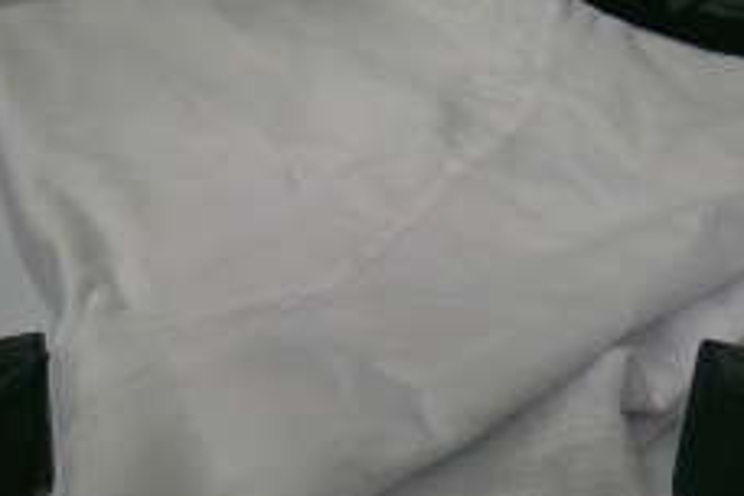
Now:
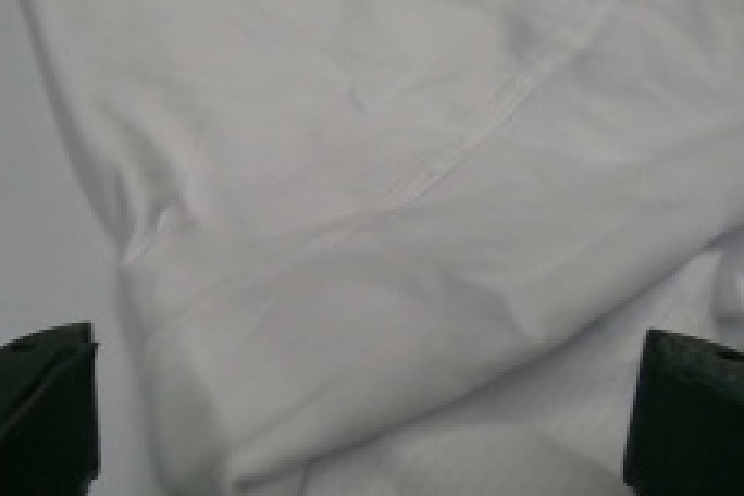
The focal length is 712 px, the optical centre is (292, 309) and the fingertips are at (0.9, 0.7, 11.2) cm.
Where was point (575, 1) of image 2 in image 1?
[508, 84]
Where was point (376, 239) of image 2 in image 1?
[298, 326]
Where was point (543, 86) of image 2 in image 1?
[471, 170]
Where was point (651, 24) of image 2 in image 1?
[578, 110]
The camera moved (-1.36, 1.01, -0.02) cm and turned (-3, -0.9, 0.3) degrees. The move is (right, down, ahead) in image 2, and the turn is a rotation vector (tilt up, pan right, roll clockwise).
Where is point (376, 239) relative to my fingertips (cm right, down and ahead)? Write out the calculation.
In image 1: (298, 326)
Lens distortion: small
With the camera's turn undone = (298, 326) rotated by (3, 0.9, -0.3) degrees = (309, 289)
Disparity in x = 309 − 376 = -67 px
Pixels from centre = 309 − 292 = 17 px
Depth = (focal length × move right − pixels from centre × move ahead) ÷ disparity = (712 × (-1.36) − 17 × (-0.02)) ÷ (-67) = (-968.32 − (-0.34)) ÷ (-67) = -967.98 ÷ (-67) = 14.4 cm
Right of the camera = (x − centre x) × depth ÷ focal length = (376 − 292) × 14.4 ÷ 712 = 1.7 cm
Down from the camera = (y − centre y) × depth ÷ focal length = (239 − 309) × 14.4 ÷ 712 = -1.4 cm
From the fingertips = (right, down, depth) − fingertips = (1.7, -1.4, 14.4) − (0.9, 0.7, 11.2) = (0.8, -2.1, 3.2) cm
Would the fingertips close on that exact spot? no
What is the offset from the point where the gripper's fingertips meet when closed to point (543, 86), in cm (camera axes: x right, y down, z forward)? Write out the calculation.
In image 1: (471, 170)
Lens distortion: small
With the camera's turn undone = (471, 170) rotated by (3, 0.9, -0.3) degrees = (484, 129)
Disparity in x = 484 − 543 = -59 px
Pixels from centre = 484 − 292 = 192 px
Depth = (focal length × move right − pixels from centre × move ahead) ÷ disparity = (712 × (-1.36) − 192 × (-0.02)) ÷ (-59) = (-968.32 − (-3.84)) ÷ (-59) = -964.48 ÷ (-59) = 16.3 cm
Right of the camera = (x − centre x) × depth ÷ focal length = (543 − 292) × 16.3 ÷ 712 = 5.7 cm
Down from the camera = (y − centre y) × depth ÷ focal length = (86 − 309) × 16.3 ÷ 712 = -5.1 cm
From the fingertips = (right, down, depth) − fingertips = (5.7, -5.1, 16.3) − (0.9, 0.7, 11.2) = (4.8, -5.8, 5.1) cm
Would the fingertips close on that exact spot? no
